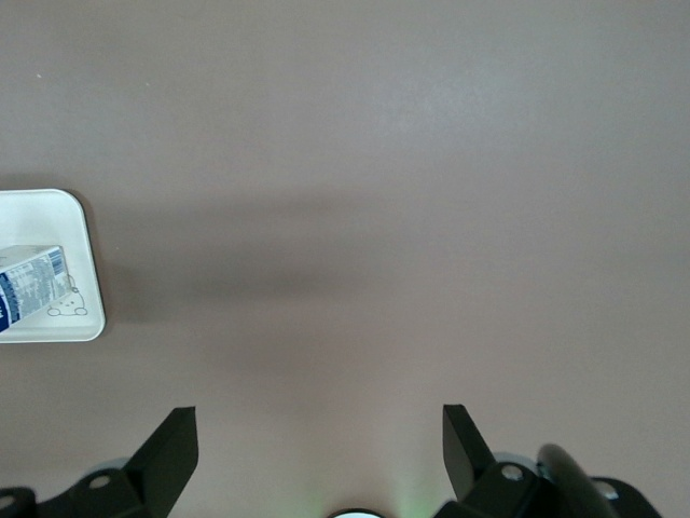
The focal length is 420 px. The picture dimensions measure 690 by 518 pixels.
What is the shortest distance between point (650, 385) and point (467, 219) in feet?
1.208

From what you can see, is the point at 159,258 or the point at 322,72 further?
the point at 159,258

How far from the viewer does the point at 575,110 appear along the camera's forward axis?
0.502 meters

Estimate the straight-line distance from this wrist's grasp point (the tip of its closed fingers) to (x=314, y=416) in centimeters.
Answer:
50.4

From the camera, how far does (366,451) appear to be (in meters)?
0.647

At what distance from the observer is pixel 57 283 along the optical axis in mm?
562

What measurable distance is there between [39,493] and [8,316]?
41.1 centimetres

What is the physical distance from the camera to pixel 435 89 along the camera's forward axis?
19.80 inches

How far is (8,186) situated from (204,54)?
0.326m

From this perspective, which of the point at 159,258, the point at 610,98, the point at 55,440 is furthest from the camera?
the point at 55,440

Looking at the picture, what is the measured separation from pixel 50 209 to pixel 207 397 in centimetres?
34.4

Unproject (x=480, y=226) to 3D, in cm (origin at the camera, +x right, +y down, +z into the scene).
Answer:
(17.3, -4.5, 54.5)

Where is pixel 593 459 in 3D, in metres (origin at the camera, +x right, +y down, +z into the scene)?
(0.376, 0.304, 0.632)

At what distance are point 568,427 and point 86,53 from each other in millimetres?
834

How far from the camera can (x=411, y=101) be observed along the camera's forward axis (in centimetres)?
50.8

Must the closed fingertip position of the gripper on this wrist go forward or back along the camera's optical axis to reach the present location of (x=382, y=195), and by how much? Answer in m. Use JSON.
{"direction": "forward", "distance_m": 0.377}

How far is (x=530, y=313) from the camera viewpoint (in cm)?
57.4

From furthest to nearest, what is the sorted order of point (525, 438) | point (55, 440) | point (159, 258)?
point (55, 440) → point (525, 438) → point (159, 258)

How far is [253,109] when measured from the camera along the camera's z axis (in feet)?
1.702

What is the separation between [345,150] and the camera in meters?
0.527

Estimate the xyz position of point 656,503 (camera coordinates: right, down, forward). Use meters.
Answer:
(0.482, 0.379, 0.648)

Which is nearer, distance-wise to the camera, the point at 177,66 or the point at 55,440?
the point at 177,66

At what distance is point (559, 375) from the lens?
0.597 m

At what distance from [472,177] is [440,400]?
0.326m

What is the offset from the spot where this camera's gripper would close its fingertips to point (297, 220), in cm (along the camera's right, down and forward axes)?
(-5.6, -11.3, 39.1)

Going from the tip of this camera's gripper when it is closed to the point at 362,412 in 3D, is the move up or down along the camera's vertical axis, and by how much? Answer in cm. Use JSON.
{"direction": "down", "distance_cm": 17.0}

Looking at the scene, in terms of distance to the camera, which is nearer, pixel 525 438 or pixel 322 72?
pixel 322 72
